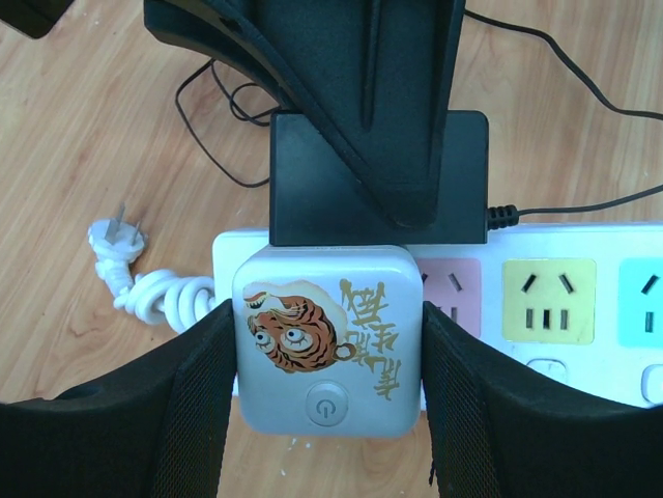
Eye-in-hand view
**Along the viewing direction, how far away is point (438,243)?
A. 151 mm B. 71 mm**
A.

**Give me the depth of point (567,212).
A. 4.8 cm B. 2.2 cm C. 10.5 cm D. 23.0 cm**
D.

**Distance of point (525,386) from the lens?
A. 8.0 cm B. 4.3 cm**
A.

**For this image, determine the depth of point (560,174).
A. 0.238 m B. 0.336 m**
A.

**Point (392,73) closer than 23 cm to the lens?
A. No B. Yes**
B.

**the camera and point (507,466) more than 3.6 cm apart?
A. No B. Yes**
B.

